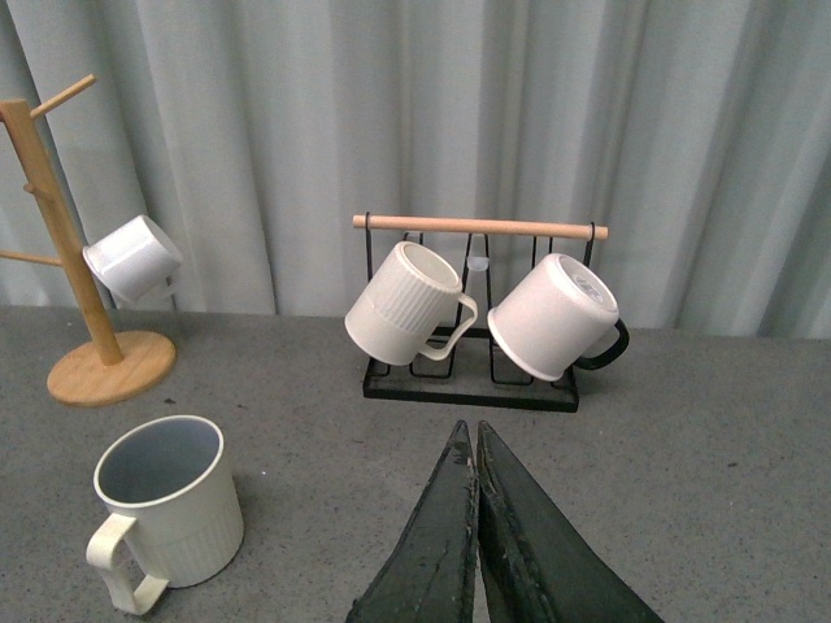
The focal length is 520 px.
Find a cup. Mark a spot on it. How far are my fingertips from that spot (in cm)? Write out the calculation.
Where the fingertips would meet: at (457, 433), depth ≈ 10.0 cm
Cup: at (162, 480), depth ≈ 38.6 cm
Forward = object depth − fingertip depth = 38.6 − 10.0 = 28.6 cm
Right of the fingertips ≈ -19.9 cm
Down from the fingertips ≈ 10.0 cm
Straight-line distance = √(forward² + right² + down²) = √(28.6² + (-19.9)² + 10.0²) = 36.2 cm
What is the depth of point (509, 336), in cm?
47.3
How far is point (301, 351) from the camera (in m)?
0.626
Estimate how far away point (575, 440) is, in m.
0.496
